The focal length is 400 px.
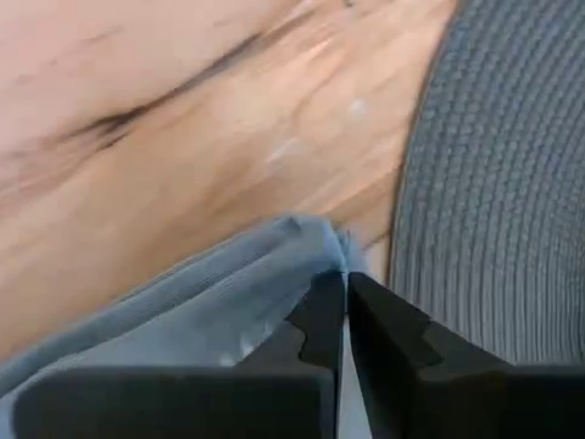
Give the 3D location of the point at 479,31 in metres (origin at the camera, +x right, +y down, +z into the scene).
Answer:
(0.060, -0.060, 0.122)

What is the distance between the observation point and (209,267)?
110 mm

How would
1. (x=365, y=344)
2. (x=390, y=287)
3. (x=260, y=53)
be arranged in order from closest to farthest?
(x=365, y=344)
(x=260, y=53)
(x=390, y=287)

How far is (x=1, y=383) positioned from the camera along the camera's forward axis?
9.8cm

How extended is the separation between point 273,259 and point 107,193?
46 mm

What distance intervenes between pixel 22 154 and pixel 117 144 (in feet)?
0.067

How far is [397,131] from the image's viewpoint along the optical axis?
0.120 meters

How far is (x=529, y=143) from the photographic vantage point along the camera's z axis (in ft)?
0.440

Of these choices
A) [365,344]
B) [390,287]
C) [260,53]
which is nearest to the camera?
[365,344]

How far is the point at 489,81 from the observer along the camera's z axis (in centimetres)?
12.6

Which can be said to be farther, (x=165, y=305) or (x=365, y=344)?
(x=165, y=305)

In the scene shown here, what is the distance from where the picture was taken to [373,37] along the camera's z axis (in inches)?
4.46

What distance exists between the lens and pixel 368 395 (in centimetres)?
8.3

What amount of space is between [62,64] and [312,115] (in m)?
0.062

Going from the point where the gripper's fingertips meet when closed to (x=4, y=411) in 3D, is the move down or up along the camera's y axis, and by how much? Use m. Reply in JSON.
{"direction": "down", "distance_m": 0.026}

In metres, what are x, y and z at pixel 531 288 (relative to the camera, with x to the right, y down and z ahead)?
(0.090, 0.026, 0.143)

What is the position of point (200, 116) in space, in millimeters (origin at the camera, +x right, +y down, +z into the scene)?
(-24, -27, 104)

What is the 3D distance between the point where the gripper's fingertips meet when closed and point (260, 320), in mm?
29

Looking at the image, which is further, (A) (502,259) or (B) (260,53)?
(A) (502,259)

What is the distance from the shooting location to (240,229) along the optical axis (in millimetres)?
111

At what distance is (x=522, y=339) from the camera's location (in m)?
0.145

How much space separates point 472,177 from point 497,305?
49mm

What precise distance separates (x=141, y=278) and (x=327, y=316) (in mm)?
55

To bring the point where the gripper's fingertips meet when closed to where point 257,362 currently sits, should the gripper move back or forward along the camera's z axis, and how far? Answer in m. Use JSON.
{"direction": "back", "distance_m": 0.049}

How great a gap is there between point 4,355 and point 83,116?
6.1 cm

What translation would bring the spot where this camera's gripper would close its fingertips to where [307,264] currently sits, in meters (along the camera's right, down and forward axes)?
(-0.012, -0.007, 0.008)

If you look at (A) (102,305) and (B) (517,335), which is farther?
(B) (517,335)
